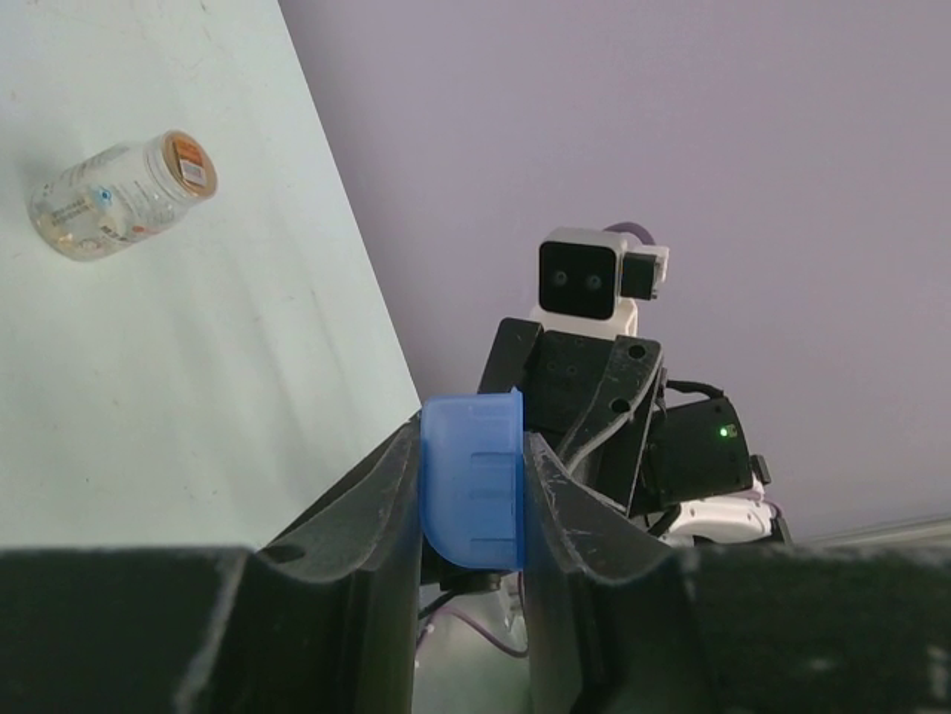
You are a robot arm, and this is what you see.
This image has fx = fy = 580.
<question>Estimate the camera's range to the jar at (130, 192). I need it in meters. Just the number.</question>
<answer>0.311</answer>
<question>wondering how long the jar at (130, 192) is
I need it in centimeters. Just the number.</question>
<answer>10.1</answer>
